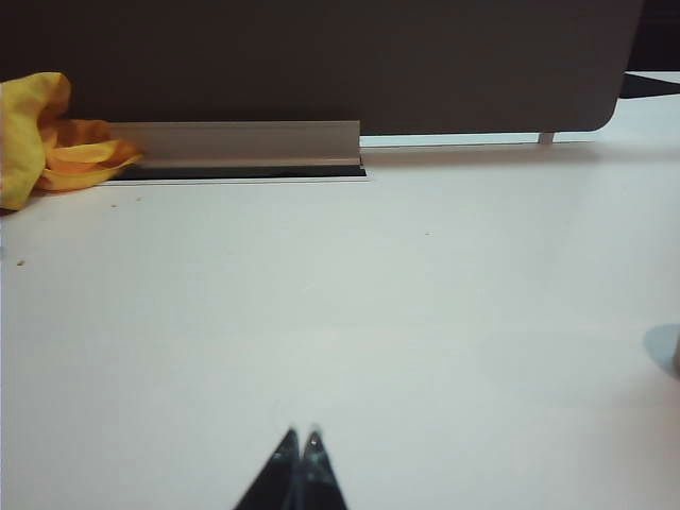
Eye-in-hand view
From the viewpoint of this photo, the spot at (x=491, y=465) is 27 cm away.
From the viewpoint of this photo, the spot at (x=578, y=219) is 55 cm away.
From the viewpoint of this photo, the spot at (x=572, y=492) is 25 cm away.
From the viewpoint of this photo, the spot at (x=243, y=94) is 72 cm away.
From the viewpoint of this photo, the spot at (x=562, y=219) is 55 cm away.
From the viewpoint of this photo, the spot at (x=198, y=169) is 70 cm away.
